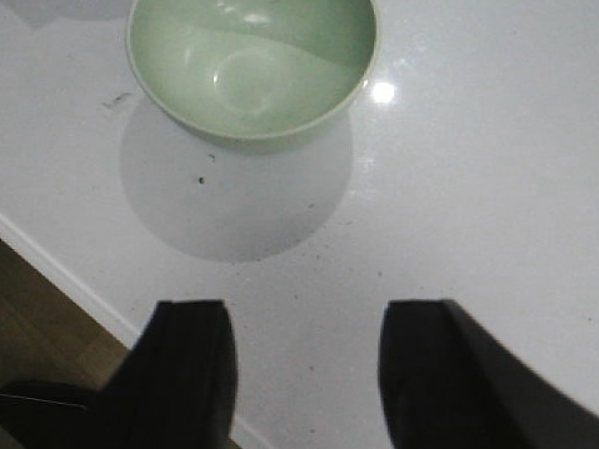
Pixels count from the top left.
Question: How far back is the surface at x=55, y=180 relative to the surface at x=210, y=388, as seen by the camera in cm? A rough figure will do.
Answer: 26 centimetres

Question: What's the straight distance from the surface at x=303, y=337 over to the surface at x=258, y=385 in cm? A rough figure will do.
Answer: 3 centimetres

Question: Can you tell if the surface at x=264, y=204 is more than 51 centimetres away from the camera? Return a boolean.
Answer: false

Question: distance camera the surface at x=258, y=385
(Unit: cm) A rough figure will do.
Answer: 32 centimetres

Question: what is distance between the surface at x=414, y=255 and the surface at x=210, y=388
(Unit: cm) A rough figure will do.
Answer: 26 centimetres

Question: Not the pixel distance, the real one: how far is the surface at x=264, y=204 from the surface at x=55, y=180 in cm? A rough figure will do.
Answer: 12 centimetres

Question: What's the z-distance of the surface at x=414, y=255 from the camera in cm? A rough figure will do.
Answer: 34 centimetres

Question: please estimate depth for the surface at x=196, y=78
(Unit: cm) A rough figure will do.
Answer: 36 centimetres

